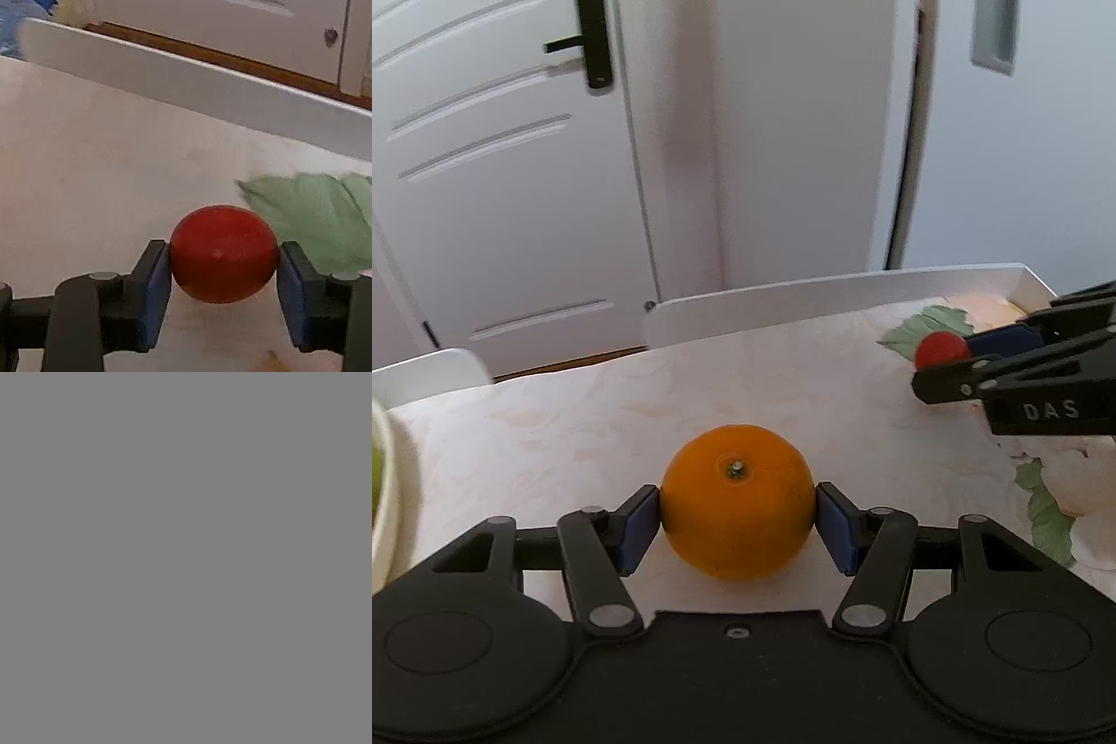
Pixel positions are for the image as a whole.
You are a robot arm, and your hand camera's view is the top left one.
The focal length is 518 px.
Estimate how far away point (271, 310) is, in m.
0.174
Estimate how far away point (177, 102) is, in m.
0.232
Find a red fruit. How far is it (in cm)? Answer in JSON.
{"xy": [223, 253], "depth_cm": 13.4}
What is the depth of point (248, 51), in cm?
142.5
